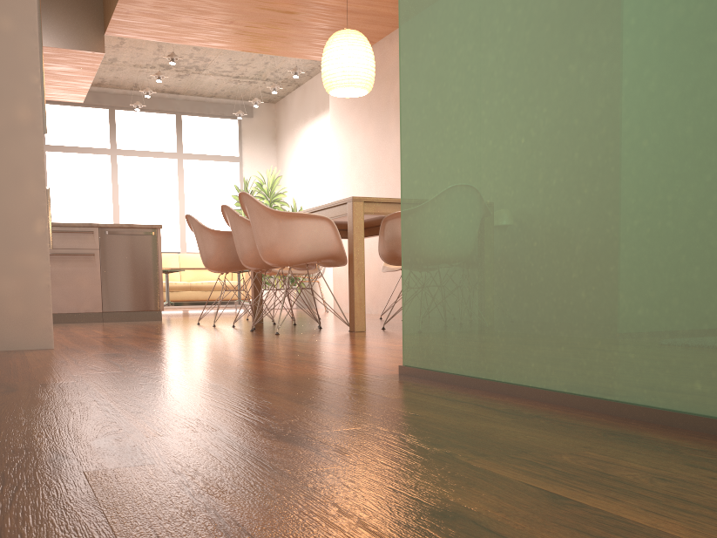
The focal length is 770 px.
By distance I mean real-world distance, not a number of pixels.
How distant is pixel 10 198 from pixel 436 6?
234 cm

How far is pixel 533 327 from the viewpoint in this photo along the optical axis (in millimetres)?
1700

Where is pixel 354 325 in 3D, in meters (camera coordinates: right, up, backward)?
(-0.03, -0.34, -4.65)

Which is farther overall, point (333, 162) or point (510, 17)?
point (333, 162)

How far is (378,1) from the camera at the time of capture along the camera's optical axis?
7102 millimetres

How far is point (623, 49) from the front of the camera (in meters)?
1.48

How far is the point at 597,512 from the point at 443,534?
189mm

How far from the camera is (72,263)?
274 inches

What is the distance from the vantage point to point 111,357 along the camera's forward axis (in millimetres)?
3066

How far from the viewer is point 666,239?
1369mm

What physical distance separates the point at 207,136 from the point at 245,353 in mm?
10123

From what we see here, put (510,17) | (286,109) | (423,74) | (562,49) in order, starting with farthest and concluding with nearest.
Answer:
(286,109)
(423,74)
(510,17)
(562,49)

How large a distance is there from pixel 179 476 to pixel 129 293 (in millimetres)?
6411

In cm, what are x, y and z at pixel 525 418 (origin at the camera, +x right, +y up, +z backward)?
(32, -28, -145)

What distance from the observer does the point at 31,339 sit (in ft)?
11.7

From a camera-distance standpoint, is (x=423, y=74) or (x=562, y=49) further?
(x=423, y=74)

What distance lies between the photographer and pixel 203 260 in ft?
19.8

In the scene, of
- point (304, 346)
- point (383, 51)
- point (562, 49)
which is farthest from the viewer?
point (383, 51)

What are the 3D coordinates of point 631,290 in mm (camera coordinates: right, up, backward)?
(509, -41, -1441)

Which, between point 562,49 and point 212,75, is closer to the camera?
point 562,49

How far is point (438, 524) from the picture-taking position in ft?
2.58

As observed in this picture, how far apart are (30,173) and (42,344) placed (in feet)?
2.59

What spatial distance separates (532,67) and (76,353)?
2365 millimetres
